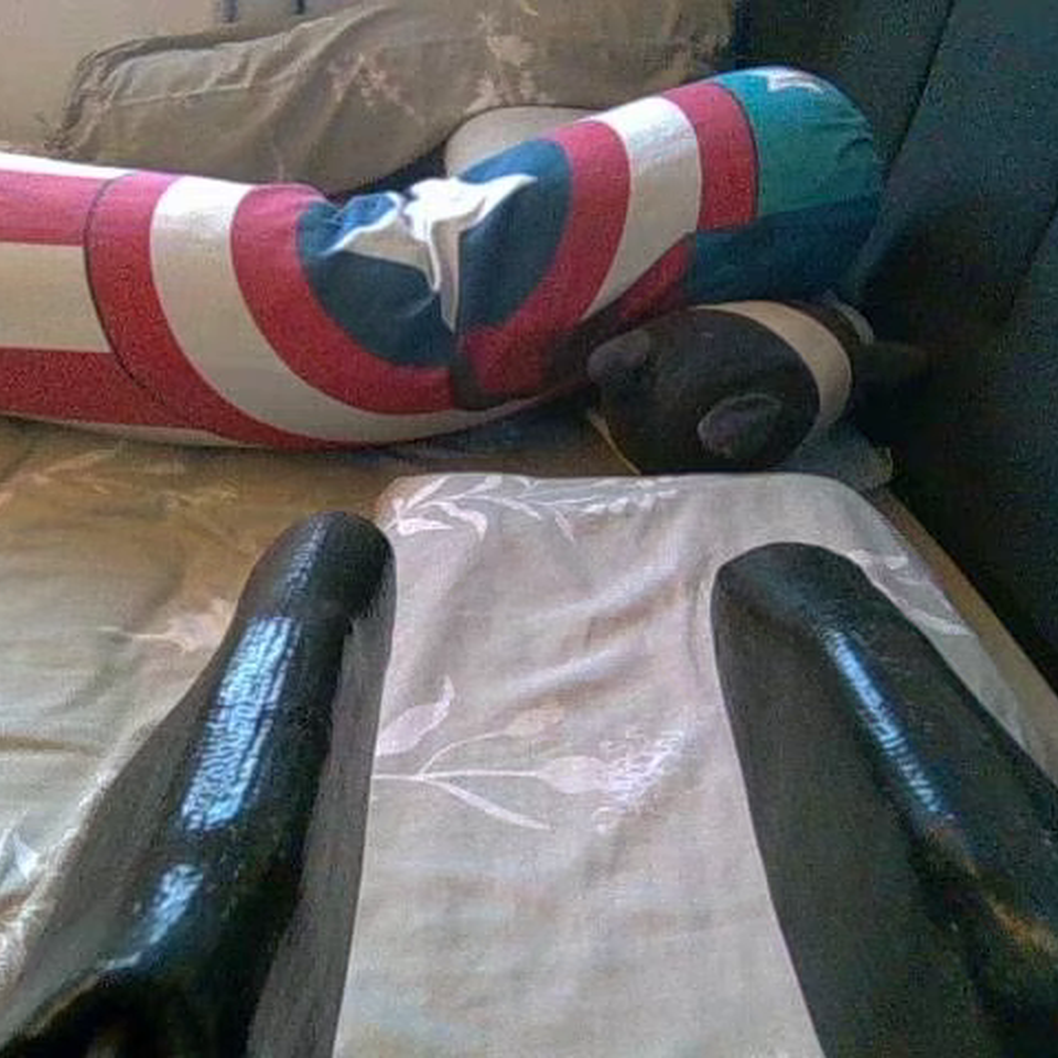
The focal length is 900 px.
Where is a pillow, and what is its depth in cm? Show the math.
Pixel: (336, 100)
Endpoints: (49, 147), (726, 37)
Apparent size = √((726 - 49)² + (147 - 37)²) = 686 px
Actual size ≈ 89.7 cm
Depth = focal length × actual size / apparent size = 900 × 89.7 / 686 = 117.7 cm
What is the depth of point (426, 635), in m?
0.483
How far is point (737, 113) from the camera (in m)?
0.700
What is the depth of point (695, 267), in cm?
69.8
